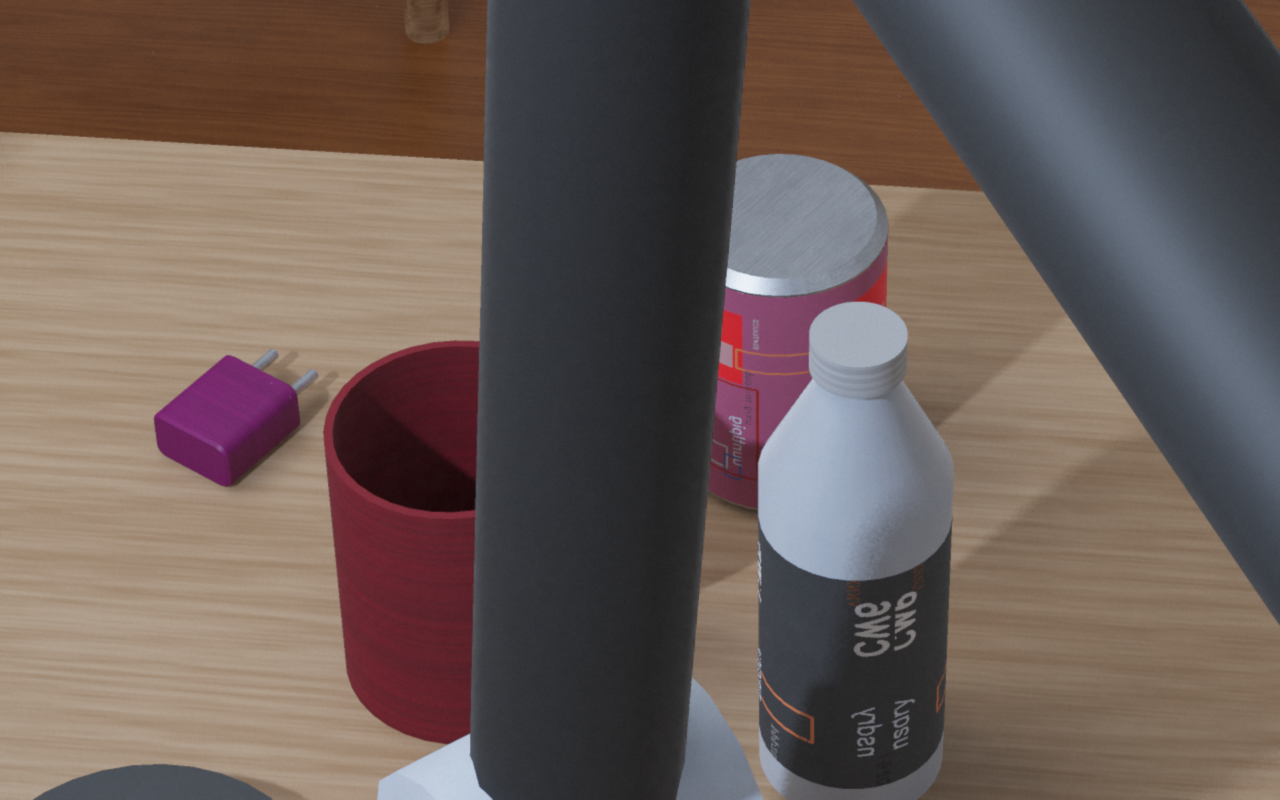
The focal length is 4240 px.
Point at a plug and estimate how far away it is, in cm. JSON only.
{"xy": [230, 418], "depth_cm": 151.4}
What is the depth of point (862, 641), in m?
1.338
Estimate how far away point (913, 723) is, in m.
1.374
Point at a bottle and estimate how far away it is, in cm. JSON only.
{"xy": [854, 573], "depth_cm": 131.8}
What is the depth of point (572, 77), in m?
0.972
